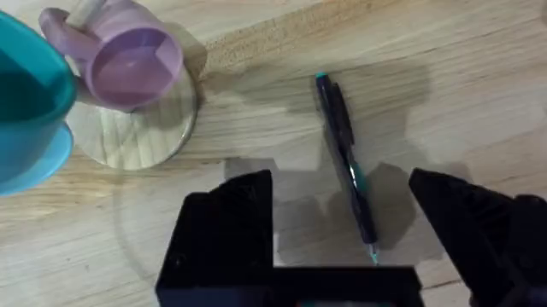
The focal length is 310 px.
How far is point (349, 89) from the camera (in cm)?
23.3
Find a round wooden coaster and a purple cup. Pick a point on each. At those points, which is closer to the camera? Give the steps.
Round wooden coaster: pixel (130, 141), depth ≈ 23.4 cm
Purple cup: pixel (124, 51), depth ≈ 19.8 cm
Compare the depths: 19.8 < 23.4
Answer: purple cup
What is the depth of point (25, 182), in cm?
16.7
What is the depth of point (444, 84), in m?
0.23
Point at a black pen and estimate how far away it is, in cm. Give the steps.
Position in the image: (331, 98)
Edge pixels: (324, 73), (370, 254)
Size in pixels = sqrt((370 - 324)^2 + (254 - 73)^2) = 187 px
Physical size ≈ 14.0 cm
Distance = focal length * physical size / size in pixels = 310 * 14.0 / 187 = 23.2 cm
